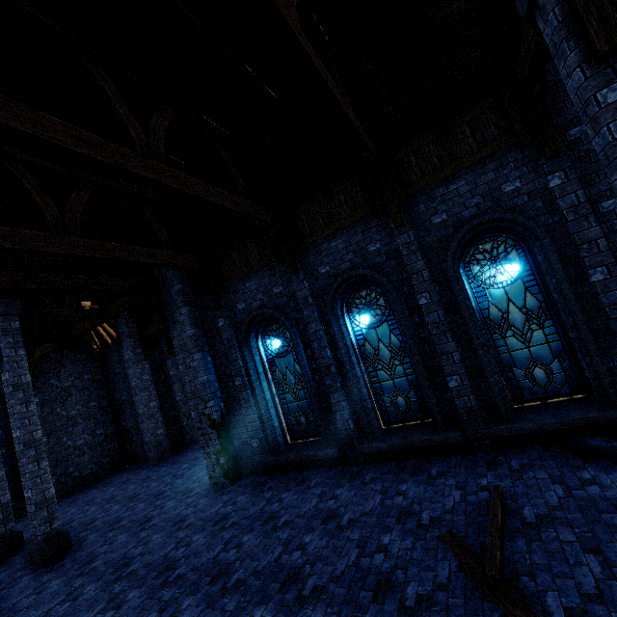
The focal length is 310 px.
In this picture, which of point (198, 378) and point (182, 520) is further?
point (198, 378)

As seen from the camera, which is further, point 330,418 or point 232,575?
point 330,418

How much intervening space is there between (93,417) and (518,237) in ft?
67.9

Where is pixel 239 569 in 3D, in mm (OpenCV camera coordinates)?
(-1196, 4524, 5352)

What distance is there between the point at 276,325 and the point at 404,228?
4617 mm

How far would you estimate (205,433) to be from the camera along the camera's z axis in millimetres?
9766

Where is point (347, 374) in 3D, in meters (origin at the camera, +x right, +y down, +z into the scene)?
(0.98, 1.66, 7.75)

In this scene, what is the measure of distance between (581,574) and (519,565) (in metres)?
0.60

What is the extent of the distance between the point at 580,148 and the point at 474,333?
3.91 metres

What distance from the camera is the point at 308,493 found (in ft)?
24.0

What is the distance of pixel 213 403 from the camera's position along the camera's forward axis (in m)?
9.73

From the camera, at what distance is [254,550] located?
5734 mm

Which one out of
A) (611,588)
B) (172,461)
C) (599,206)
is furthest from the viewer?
(172,461)

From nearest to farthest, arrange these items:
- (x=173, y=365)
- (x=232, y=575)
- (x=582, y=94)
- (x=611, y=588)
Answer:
(x=611, y=588), (x=582, y=94), (x=232, y=575), (x=173, y=365)

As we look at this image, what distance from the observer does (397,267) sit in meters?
7.37

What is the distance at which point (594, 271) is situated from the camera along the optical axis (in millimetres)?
5695

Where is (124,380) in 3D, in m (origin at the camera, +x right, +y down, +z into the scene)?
(-10.32, 4.03, 17.33)

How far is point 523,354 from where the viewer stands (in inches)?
261

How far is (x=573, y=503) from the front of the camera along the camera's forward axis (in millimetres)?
4441

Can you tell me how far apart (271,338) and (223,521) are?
476 centimetres

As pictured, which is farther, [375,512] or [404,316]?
[404,316]

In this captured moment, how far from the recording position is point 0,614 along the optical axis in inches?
250

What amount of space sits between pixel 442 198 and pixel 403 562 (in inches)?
266
